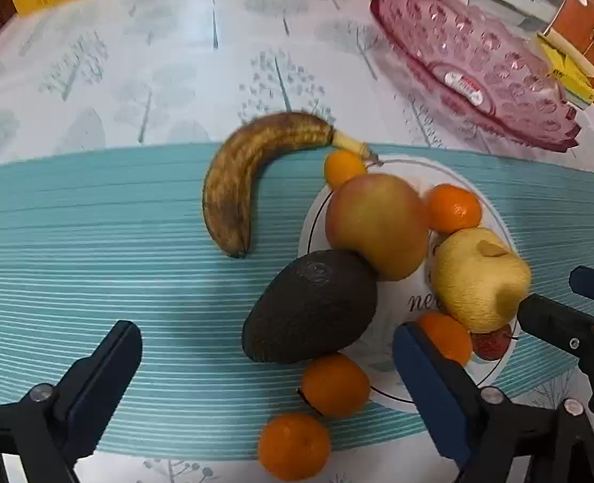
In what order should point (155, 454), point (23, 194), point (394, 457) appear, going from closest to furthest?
point (155, 454) → point (394, 457) → point (23, 194)

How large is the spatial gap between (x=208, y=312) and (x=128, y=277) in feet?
0.19

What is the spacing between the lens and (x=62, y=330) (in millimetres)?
176

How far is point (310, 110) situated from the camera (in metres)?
0.28

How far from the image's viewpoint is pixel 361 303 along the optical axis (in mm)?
172

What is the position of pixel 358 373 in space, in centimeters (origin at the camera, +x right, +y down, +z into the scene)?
(3.5, 7.3, 17.0)

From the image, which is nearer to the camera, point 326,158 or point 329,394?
point 329,394

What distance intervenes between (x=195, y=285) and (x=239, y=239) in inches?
1.71

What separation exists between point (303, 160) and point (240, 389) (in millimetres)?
173

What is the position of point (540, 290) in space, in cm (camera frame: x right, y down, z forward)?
(22.9, 4.6, 24.4)

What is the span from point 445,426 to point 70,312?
222 millimetres

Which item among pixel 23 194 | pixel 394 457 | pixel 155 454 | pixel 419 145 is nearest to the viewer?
pixel 155 454

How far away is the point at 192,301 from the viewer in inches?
7.86

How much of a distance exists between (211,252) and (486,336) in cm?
20.1

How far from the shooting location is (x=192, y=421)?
6.75 inches

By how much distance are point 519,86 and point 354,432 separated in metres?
0.43

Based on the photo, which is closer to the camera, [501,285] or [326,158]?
[501,285]

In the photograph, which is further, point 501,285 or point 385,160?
point 385,160

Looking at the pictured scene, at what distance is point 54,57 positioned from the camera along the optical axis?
0.27 metres

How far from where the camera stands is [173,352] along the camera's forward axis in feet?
0.61

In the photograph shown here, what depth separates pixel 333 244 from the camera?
0.635 feet

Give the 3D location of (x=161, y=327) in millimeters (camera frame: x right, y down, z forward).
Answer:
(-84, 55, 190)

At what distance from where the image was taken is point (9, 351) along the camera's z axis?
0.523ft
